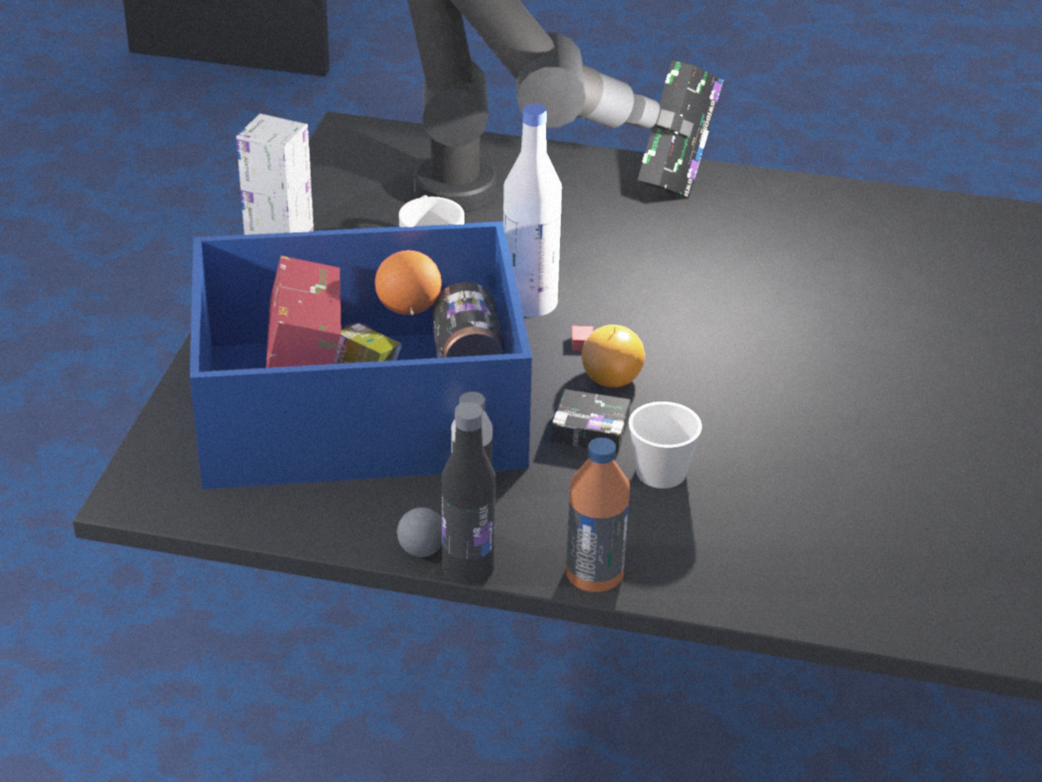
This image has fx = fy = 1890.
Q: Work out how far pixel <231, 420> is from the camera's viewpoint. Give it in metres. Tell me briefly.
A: It's about 2.24 meters away.
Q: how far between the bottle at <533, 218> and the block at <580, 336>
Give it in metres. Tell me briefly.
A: approx 0.17 meters
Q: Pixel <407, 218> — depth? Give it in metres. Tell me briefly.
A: It's about 2.68 meters away.
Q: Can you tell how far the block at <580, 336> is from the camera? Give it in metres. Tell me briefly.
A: Looks like 2.53 meters.
